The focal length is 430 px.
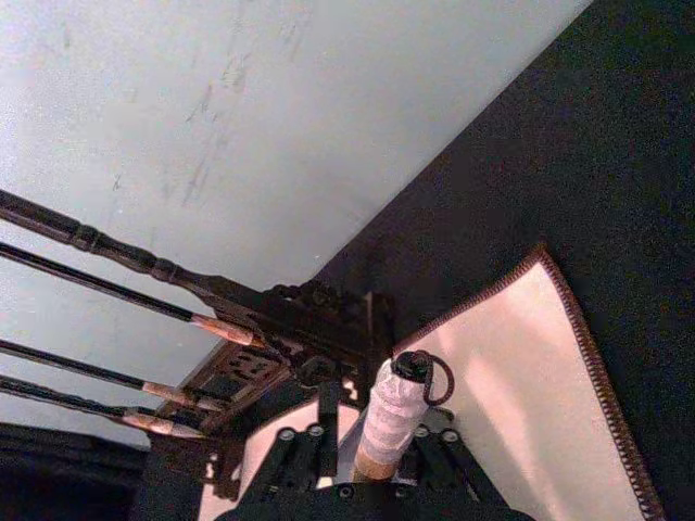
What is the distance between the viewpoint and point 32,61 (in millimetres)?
309

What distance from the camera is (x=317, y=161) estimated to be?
0.374 m

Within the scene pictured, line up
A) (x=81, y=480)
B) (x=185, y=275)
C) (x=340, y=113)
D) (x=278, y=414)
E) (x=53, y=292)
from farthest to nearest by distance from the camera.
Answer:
(x=81, y=480), (x=53, y=292), (x=278, y=414), (x=340, y=113), (x=185, y=275)

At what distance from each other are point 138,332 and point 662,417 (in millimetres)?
613

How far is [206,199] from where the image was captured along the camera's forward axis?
0.409 meters

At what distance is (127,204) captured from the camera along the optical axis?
0.415 metres

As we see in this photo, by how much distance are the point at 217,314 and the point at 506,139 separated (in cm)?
22.1

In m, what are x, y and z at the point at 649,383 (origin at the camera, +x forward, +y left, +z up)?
(0.160, -0.115, -0.047)

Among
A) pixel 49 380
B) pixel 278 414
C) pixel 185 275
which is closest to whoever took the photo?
pixel 185 275

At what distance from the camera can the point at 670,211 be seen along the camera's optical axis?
17.8cm

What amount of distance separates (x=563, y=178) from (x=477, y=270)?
7.1 cm

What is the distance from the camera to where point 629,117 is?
0.700 feet

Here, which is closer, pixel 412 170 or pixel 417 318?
pixel 417 318

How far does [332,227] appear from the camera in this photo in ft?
1.427

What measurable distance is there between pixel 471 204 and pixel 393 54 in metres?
0.121

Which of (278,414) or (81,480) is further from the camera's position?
(81,480)

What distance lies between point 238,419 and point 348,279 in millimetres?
205

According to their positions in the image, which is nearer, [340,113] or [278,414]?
[340,113]

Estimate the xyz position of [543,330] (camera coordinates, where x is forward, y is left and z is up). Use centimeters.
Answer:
(20.4, -9.5, -3.3)

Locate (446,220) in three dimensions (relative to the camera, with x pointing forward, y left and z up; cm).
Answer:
(31.3, -7.4, 2.9)

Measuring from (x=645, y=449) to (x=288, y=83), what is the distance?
0.303m

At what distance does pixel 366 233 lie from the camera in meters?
0.417

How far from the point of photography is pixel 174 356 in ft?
2.165
